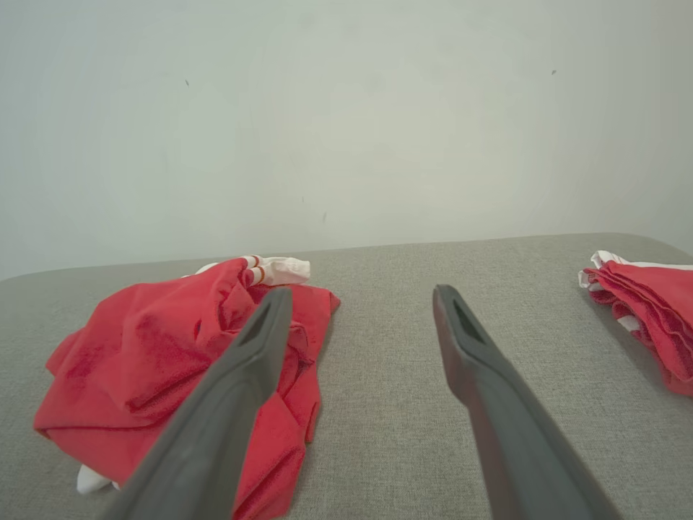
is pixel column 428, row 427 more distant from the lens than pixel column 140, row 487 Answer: yes
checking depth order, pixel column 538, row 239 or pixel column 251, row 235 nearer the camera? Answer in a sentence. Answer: Depth-wise, of pixel column 538, row 239 and pixel column 251, row 235, the nearer is pixel column 538, row 239.
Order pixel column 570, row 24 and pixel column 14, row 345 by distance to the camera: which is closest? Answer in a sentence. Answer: Of the two, pixel column 570, row 24 and pixel column 14, row 345, the one nearest the camera is pixel column 14, row 345.
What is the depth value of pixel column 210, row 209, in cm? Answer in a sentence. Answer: The range from the camera to pixel column 210, row 209 is 68.4 cm.
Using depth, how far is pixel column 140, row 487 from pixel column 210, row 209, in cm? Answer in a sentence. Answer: The estimated distance from pixel column 210, row 209 to pixel column 140, row 487 is 67.8 cm.
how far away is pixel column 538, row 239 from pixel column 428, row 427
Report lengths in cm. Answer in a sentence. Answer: Measured point to point, pixel column 428, row 427 and pixel column 538, row 239 are 33.4 cm apart.
